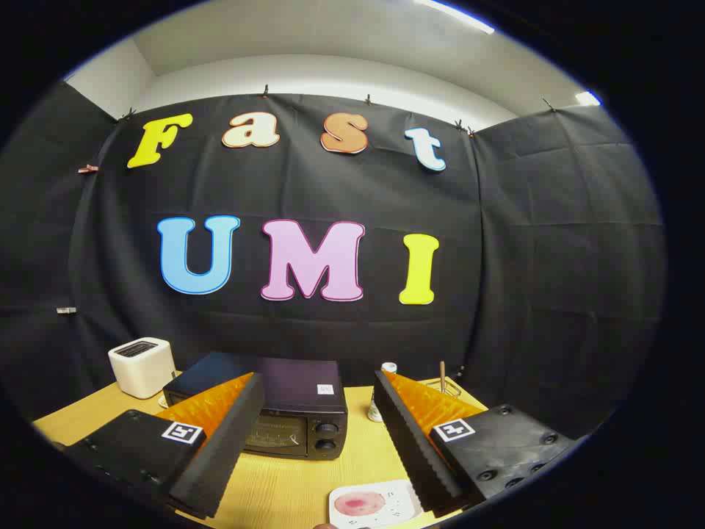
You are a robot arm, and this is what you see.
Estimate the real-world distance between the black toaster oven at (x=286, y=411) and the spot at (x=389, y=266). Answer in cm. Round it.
About 69 cm.
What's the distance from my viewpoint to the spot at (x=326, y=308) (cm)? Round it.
About 82 cm.
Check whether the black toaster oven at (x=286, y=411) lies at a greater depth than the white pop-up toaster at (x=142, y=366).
No.
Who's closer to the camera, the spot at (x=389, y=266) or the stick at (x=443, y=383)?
The stick at (x=443, y=383).
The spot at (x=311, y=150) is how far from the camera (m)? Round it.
About 0.85 m.
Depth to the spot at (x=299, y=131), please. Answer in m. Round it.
About 0.84 m.
